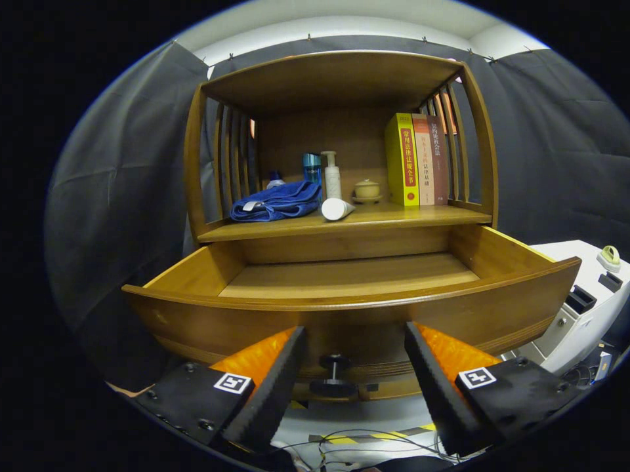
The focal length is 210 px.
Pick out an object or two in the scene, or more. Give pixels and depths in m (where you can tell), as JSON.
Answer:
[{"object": "small dark knob", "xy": [334, 362]}, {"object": "small lidded cup", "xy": [366, 191], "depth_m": 0.577}, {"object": "crumpled blue towel", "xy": [276, 202], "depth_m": 0.438}, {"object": "cabinet", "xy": [342, 85], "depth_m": 0.405}, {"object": "countertop", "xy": [388, 214]}, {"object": "white pump bottle", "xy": [331, 176], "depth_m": 0.612}]

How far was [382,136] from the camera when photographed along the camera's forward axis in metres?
0.591

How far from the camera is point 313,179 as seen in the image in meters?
0.602

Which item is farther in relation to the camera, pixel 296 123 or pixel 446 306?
pixel 296 123

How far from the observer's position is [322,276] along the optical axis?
0.419 meters

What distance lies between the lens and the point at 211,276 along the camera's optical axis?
14.65 inches

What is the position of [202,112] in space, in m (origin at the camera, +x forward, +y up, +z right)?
(0.337, 0.300, -0.259)

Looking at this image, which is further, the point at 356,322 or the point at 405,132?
the point at 405,132

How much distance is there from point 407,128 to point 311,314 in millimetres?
508

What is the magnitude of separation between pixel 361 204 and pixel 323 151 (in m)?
0.232

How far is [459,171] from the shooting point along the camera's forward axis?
40.3cm

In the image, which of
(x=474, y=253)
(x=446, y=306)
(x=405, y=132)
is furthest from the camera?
(x=405, y=132)

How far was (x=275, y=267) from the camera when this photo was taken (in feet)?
1.631

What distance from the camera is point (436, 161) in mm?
433

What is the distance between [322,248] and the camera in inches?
18.79

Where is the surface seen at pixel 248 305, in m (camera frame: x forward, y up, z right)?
(0.155, -0.061, -0.054)

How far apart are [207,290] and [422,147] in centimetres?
58.1

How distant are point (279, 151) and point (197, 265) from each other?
492 mm
